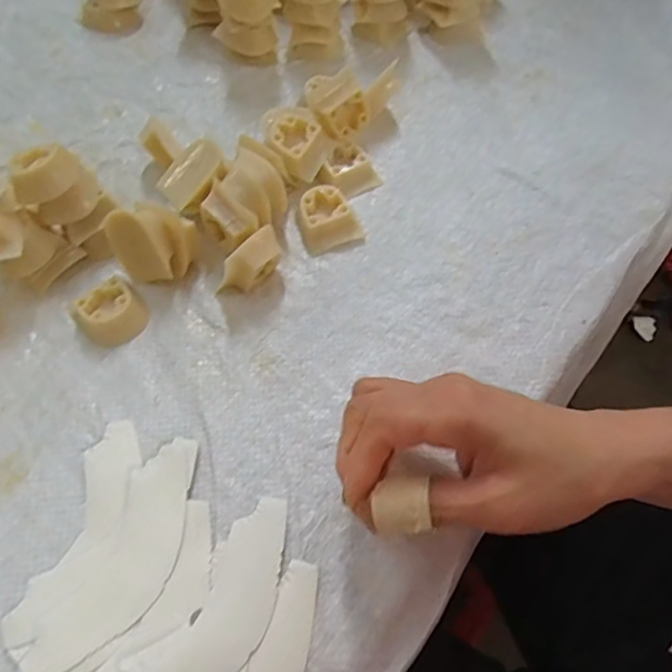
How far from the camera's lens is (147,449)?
304 mm

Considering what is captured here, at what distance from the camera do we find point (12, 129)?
16.79 inches

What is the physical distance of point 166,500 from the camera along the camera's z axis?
28.8 cm

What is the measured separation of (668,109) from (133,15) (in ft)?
1.484

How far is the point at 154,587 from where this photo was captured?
269mm

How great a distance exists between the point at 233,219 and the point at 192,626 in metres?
0.218

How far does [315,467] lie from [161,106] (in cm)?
31.0

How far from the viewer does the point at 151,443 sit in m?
0.305

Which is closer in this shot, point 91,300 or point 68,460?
point 68,460

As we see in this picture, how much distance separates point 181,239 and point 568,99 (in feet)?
1.036

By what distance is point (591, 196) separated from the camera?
39.0 cm

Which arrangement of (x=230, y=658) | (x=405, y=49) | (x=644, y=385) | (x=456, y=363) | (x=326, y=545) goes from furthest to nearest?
(x=644, y=385), (x=405, y=49), (x=456, y=363), (x=326, y=545), (x=230, y=658)

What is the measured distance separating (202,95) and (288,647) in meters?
0.387

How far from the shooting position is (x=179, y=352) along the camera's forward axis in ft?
1.088

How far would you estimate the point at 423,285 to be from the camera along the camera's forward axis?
1.178 ft

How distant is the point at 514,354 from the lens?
1.092 feet

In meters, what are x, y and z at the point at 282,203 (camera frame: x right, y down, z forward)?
(-0.034, -0.085, 0.360)

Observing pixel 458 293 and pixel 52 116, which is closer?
pixel 458 293

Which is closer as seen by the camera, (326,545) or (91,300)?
(326,545)

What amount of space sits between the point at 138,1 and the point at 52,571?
1.526ft

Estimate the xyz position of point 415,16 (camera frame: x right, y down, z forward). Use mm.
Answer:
(69, -277, 489)

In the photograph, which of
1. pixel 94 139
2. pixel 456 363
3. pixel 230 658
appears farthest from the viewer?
pixel 94 139

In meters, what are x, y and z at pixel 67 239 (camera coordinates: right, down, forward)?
(-0.170, -0.061, 0.356)
